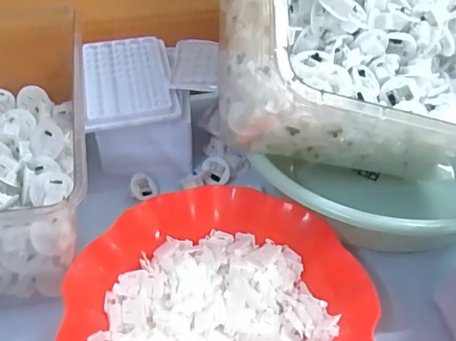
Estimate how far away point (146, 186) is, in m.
0.496
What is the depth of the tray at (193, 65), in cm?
50.7
